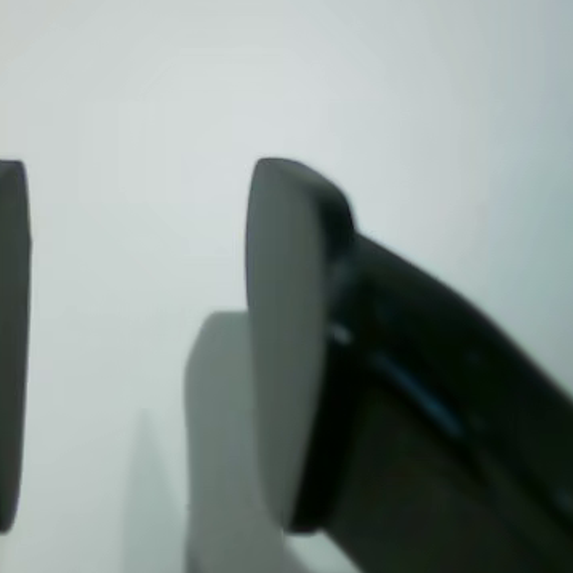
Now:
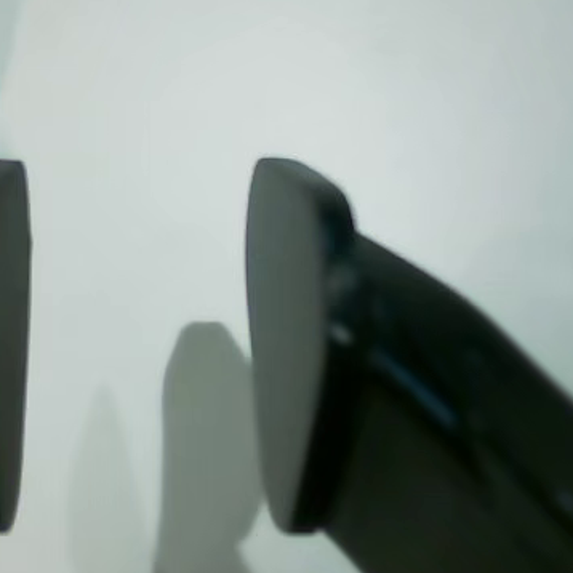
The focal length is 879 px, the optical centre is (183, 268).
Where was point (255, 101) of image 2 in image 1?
[122, 32]
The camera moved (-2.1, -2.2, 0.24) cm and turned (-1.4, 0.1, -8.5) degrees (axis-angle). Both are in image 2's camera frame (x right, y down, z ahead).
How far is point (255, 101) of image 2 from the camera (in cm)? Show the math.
In image 1: (122, 32)
Lens distortion: small
Without the rotation = (122, 32) rotated by (1.4, -0.1, 8.5) degrees = (157, 2)
Shift in y = 2 - 101 = -99 px
Pixels from centre = 2 - 268 = -266 px
Depth = (focal length * move down - pixels from centre * move ahead) / shift = (879 * (-2.2) - (-266) * 0.24) / (-99) = (-1933.8 - (-63.84)) / (-99) = -1869.96 / (-99) = 18.9 cm
